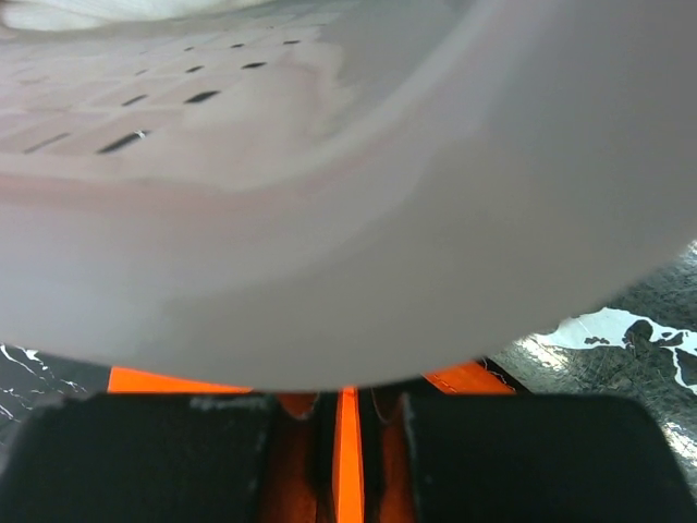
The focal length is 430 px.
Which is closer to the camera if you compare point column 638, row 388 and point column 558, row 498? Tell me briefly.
Point column 558, row 498, I think.
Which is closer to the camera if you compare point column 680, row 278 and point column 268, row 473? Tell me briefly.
Point column 268, row 473, I think.
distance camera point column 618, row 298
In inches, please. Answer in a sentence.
It's 4.9in away.
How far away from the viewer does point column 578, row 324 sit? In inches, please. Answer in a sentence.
Point column 578, row 324 sits about 5.2in away.
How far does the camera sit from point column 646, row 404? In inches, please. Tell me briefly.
About 5.4in.
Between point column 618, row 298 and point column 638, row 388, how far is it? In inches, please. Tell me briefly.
Approximately 1.4in.
